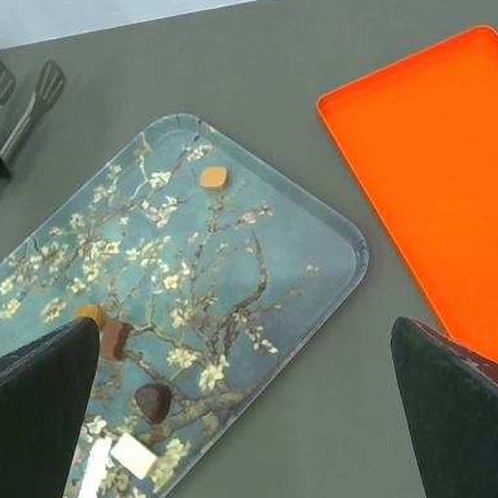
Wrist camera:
Does shifting the gripper rightward move it toward the white square @ x=134, y=457? no
is the small brown rectangular chocolate @ x=117, y=330 left of your jaws? yes
Will the fingertips go beyond the small brown rectangular chocolate @ x=117, y=330 if the gripper is pushed forward 40 cm? yes
would the gripper's fingertips end up short of the white square @ x=134, y=457 after going 10 cm forward? no
Which way does the small brown rectangular chocolate @ x=117, y=330 have to go in the picture to reach the white square @ x=134, y=457? Up or down? down
